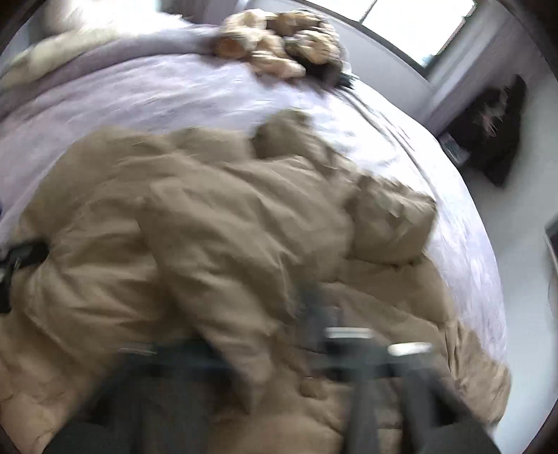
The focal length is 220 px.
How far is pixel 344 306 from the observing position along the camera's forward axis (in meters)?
0.193

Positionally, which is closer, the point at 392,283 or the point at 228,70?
the point at 392,283

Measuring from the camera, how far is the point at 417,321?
0.208 meters

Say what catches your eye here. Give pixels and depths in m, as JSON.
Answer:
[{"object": "coat", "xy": [224, 236], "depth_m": 0.080}]

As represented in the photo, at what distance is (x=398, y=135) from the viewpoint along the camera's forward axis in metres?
0.603

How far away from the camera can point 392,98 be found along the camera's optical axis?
1.269 meters

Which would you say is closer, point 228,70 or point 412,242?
point 412,242

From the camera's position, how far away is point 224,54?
0.479 metres

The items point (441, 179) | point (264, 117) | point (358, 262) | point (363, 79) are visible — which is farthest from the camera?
point (363, 79)

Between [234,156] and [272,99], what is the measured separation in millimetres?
298

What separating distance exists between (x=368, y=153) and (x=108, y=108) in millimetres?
506

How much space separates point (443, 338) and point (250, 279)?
0.289 meters

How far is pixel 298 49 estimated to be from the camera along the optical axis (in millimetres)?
484

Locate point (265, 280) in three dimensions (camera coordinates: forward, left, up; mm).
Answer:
(86, 5, -21)

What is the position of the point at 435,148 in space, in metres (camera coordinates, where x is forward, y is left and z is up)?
(0.814, -0.761, 0.392)

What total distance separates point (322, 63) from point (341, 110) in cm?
18.6

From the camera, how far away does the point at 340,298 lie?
196 mm

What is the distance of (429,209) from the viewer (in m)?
0.242
